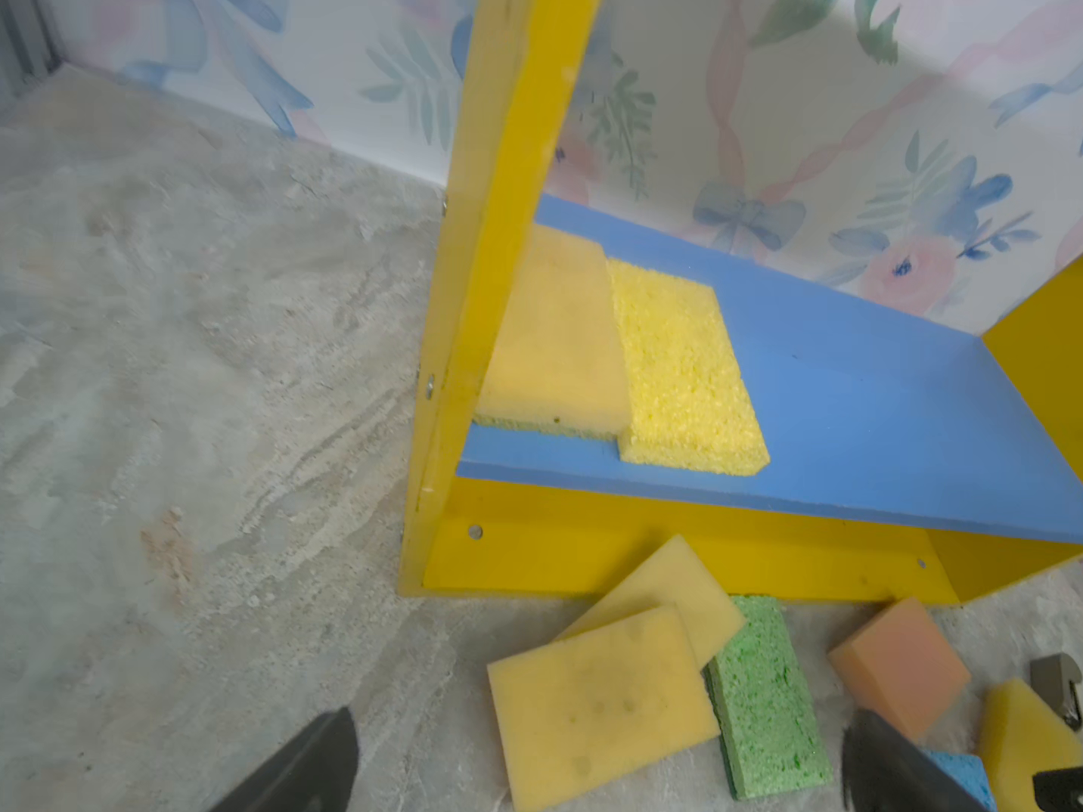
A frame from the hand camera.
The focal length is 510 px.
How long do you think the yellow block at (602, 701) is?
1) 10 inches
2) 4 inches
2
Okay, the light green sponge at (758, 683) versus the pale yellow sponge at (693, 418): which one's closer to the camera?
1) the pale yellow sponge
2) the light green sponge
1
If you stretched a string from the orange sponge at (899, 667) straight to the yellow block at (602, 701), how long would it be?
1) 10 inches
2) 16 inches
1
What's the camera's distance to the orange sponge at (899, 667)?
1) 15 inches
2) 23 inches
1
